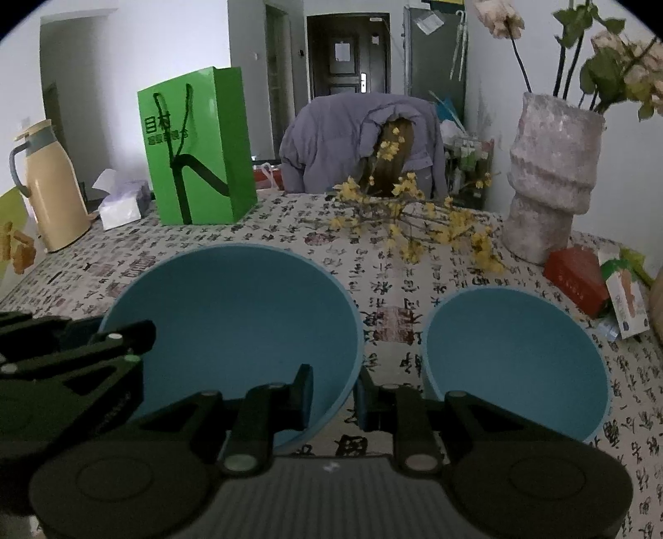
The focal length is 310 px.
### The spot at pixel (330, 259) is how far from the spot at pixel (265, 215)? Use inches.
It's about 7.6 in.

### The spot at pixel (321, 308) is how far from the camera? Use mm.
Somewhere near 190 mm.

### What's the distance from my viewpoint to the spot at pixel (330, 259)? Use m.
It's about 0.408 m away.

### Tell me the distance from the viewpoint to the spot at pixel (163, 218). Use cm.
That's 53.0 cm.

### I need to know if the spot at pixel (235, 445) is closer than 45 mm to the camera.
nope

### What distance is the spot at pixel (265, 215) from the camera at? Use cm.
The camera is 52.9 cm from the spot at pixel (265, 215).

